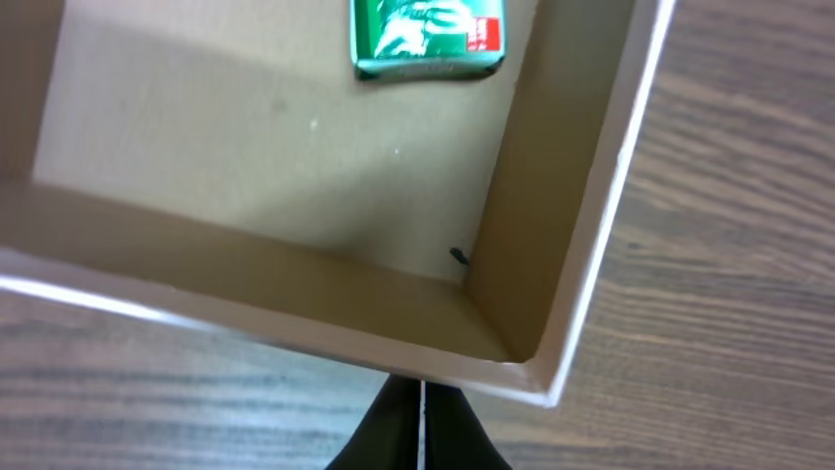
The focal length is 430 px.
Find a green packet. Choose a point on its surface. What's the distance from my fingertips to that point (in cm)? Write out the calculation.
Where the fingertips would meet: pixel (412, 389), depth: about 9.5 cm
Green packet: pixel (419, 38), depth: about 14.6 cm
Forward = object depth - fingertip depth = 14.6 - 9.5 = 5.1 cm
Right of the fingertips: about 0.2 cm
Down from the fingertips: about -10.2 cm
Straight-line distance = sqrt(forward^2 + right^2 + down^2) = sqrt(5.1^2 + 0.2^2 + (-10.2)^2) = 11.4 cm
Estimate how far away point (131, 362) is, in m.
0.178
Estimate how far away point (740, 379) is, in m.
0.192
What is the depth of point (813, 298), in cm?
19.1
